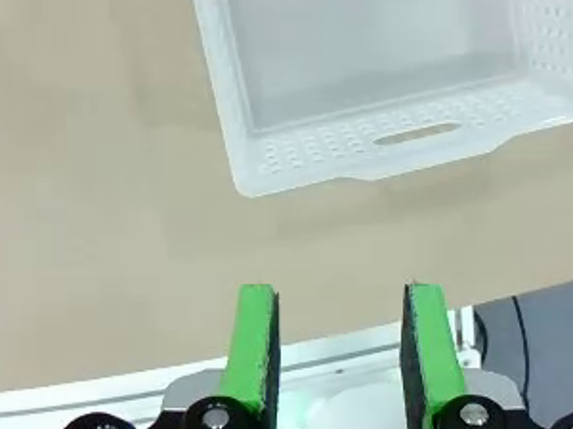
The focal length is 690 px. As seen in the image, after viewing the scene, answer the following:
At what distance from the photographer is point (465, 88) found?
0.431 metres

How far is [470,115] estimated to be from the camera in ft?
1.290

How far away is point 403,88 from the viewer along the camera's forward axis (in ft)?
1.403

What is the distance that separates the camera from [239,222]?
1.462 feet

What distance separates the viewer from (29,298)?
17.66 inches

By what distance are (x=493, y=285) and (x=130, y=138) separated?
0.889 ft

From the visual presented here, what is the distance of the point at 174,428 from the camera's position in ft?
0.349

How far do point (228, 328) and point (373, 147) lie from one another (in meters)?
0.171

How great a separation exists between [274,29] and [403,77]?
87mm

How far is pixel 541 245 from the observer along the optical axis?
0.476 m

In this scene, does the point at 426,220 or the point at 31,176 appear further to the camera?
the point at 426,220

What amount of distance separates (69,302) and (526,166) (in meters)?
0.323

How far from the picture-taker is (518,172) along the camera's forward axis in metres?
0.455

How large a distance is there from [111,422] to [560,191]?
1.395 ft

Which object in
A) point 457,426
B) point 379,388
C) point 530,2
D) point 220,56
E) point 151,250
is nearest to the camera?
point 457,426

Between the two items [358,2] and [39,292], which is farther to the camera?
[39,292]

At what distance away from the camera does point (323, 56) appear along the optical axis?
416mm

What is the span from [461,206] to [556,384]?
136.5 cm

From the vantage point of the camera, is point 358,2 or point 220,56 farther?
point 358,2

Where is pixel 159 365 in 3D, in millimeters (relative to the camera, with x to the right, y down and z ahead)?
(-89, 106, 476)

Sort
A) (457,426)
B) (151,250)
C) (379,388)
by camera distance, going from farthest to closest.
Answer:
(379,388)
(151,250)
(457,426)

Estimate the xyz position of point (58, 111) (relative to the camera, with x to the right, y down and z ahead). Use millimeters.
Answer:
(-141, -62, 410)

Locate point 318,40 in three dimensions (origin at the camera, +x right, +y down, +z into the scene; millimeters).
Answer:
(19, -105, 412)
